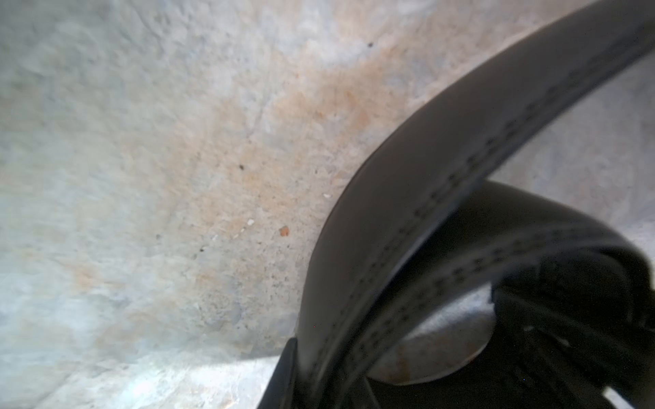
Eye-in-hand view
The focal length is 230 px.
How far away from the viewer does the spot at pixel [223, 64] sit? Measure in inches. Maybe 2.4 in.
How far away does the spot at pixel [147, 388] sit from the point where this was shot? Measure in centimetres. It's 9.1 cm away.
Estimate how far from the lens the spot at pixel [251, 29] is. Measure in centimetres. Approximately 6.1 cm.
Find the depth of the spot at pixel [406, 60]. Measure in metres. Close to 0.068 m.
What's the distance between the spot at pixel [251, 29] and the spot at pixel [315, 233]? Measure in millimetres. ~59 mm
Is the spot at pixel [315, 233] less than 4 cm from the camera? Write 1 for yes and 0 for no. 0
